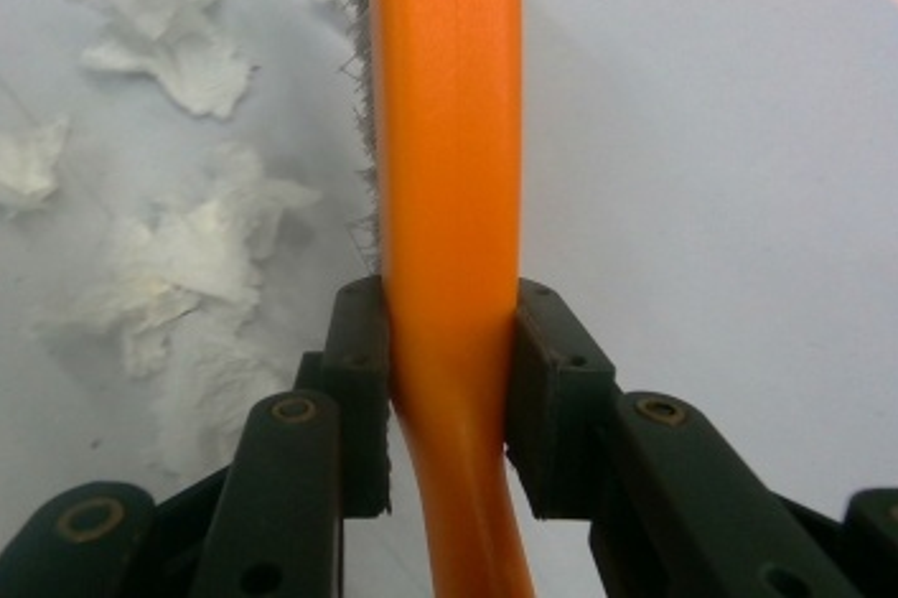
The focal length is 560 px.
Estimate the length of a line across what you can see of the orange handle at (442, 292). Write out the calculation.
Physical size ≈ 2.1 cm
Endpoints: (387, 293), (514, 291)
Size in the image = √((514 - 387)² + (293 - 291)²) = 127 px
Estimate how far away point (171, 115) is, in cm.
19.1
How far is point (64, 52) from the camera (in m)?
0.19
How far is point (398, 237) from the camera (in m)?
0.09
